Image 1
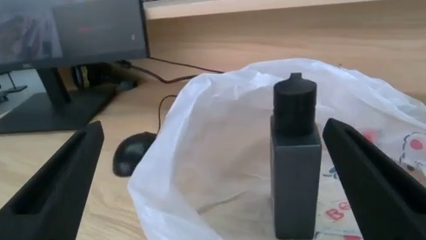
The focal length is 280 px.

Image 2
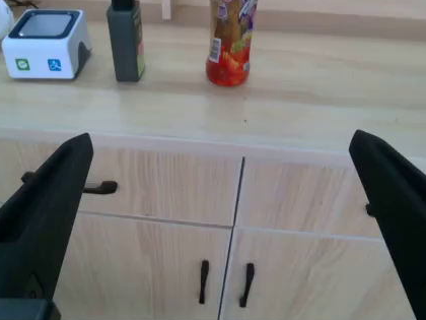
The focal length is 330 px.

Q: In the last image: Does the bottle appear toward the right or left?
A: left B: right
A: A: left
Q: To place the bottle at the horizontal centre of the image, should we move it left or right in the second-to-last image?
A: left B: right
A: A: left
